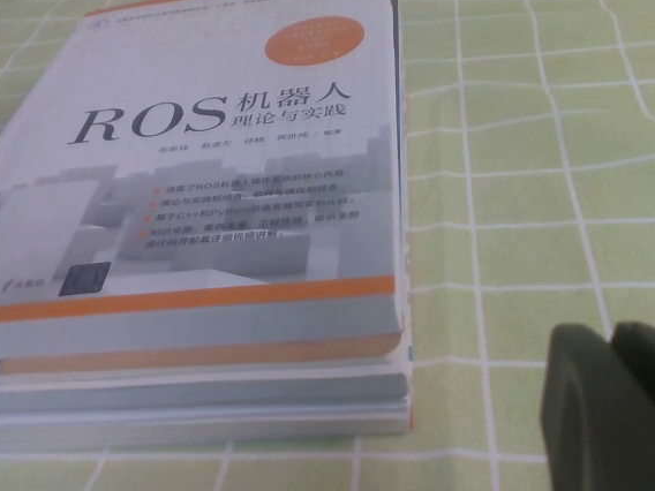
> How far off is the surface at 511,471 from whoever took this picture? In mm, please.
224 millimetres
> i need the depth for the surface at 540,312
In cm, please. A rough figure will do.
27 centimetres
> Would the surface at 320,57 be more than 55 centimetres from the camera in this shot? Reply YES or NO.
NO
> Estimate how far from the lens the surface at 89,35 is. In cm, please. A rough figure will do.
38 centimetres
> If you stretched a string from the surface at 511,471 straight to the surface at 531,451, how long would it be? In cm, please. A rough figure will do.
1 centimetre
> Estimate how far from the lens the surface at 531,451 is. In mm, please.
229 millimetres
